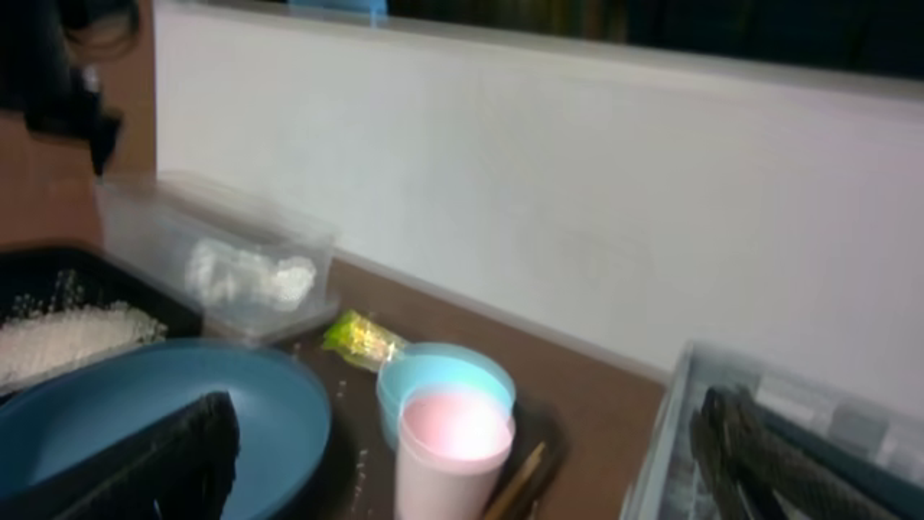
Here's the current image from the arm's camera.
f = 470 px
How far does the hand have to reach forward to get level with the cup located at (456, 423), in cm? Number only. 18.3
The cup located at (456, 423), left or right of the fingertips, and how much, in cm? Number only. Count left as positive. 0.2
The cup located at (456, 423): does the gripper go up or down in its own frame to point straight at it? down
